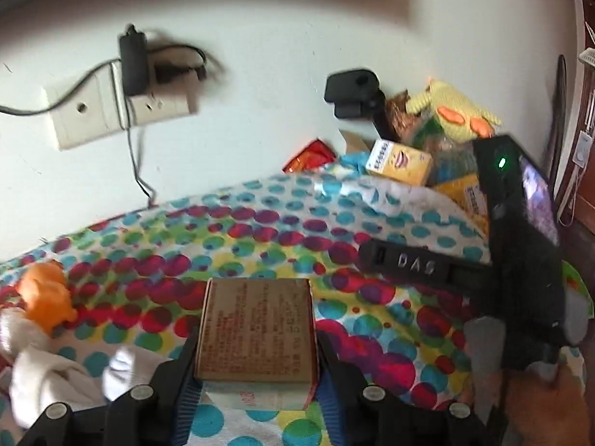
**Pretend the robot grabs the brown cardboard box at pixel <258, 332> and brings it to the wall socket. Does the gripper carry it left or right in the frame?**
left

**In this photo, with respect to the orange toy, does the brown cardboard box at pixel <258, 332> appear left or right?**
right

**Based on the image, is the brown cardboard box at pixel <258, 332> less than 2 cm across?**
no

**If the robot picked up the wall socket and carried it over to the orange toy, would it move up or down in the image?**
down

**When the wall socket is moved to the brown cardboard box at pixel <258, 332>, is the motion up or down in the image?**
down

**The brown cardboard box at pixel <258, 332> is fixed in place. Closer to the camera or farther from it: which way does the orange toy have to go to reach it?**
closer

